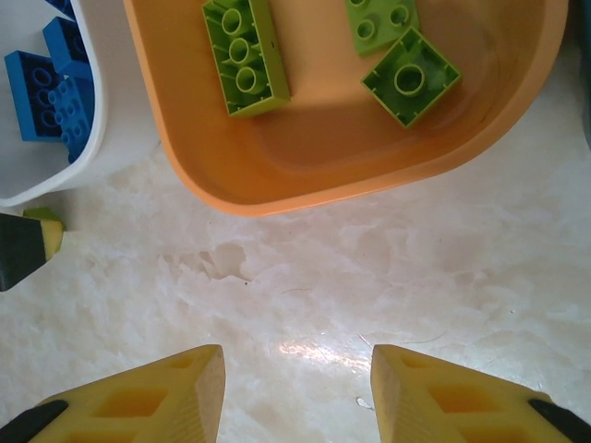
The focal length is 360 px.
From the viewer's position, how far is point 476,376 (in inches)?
2.84

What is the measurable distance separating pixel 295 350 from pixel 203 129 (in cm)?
15.0

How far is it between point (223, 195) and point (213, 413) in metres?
0.105

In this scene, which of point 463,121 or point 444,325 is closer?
point 463,121

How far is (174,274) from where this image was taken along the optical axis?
27.8 cm

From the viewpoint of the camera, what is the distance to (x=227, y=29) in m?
0.197

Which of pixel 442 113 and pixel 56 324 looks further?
pixel 56 324

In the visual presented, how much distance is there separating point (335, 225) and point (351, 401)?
4.46 inches

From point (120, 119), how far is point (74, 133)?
87mm

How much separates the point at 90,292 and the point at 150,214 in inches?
4.43

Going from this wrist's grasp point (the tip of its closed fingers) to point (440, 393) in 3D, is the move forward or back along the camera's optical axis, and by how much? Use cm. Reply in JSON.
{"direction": "back", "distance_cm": 2.3}

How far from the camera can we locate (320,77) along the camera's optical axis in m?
0.199

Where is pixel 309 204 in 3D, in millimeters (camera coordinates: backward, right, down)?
(-148, 6, -9)

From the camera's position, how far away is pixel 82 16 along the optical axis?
18.8 centimetres

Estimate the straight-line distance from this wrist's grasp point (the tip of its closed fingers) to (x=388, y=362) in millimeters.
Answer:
25

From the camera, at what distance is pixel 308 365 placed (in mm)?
238

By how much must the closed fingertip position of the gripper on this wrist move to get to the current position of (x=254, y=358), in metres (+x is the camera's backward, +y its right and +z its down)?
(-0.164, -0.030, 0.059)

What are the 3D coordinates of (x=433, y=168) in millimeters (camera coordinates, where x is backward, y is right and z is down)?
(-125, 47, -20)

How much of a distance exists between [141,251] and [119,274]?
0.122ft

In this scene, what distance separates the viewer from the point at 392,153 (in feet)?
0.613

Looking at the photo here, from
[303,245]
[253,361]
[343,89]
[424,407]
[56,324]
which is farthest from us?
[56,324]

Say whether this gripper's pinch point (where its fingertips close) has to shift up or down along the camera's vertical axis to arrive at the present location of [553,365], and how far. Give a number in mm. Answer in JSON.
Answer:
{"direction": "down", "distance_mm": 33}

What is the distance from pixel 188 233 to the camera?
265 mm

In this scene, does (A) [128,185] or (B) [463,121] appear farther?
(A) [128,185]

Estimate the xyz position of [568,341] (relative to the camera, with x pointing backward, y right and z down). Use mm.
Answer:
(-172, 131, 55)

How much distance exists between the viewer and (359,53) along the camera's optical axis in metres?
0.179

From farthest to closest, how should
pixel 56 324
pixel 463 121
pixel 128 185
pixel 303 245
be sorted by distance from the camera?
1. pixel 56 324
2. pixel 128 185
3. pixel 303 245
4. pixel 463 121
